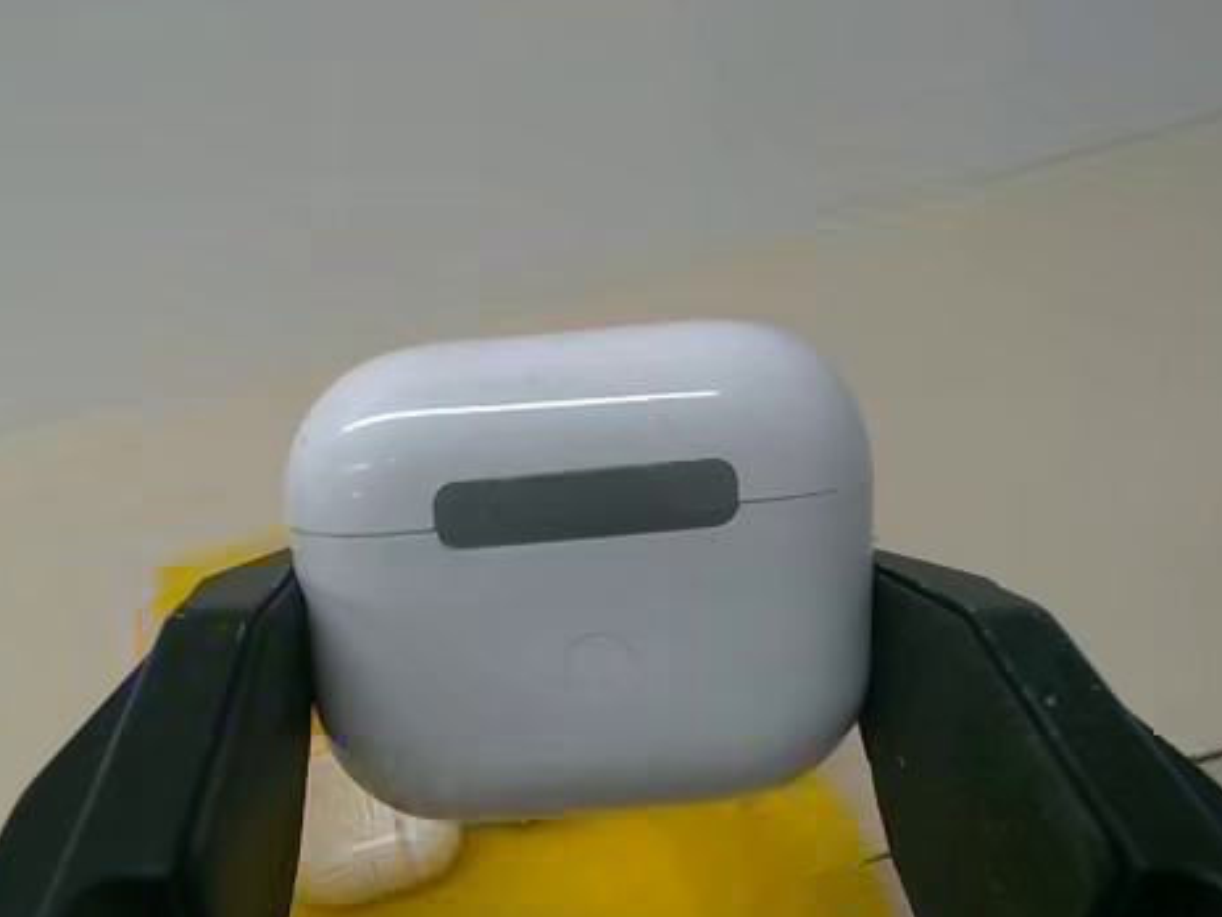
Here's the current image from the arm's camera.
the white case distance from lens (meters): 0.085
the white case measured width (meters): 0.048
